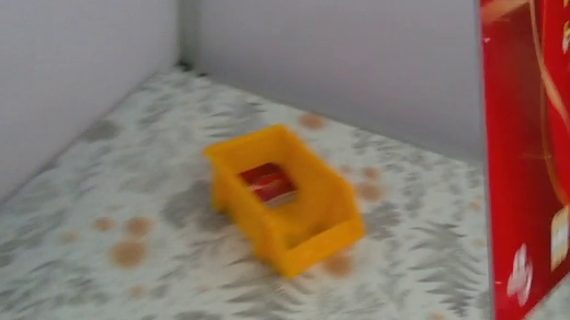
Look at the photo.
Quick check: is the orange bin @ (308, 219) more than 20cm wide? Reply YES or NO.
NO.
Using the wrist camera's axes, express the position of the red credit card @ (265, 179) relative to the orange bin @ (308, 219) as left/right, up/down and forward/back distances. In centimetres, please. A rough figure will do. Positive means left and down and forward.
(+6, -5, +0)
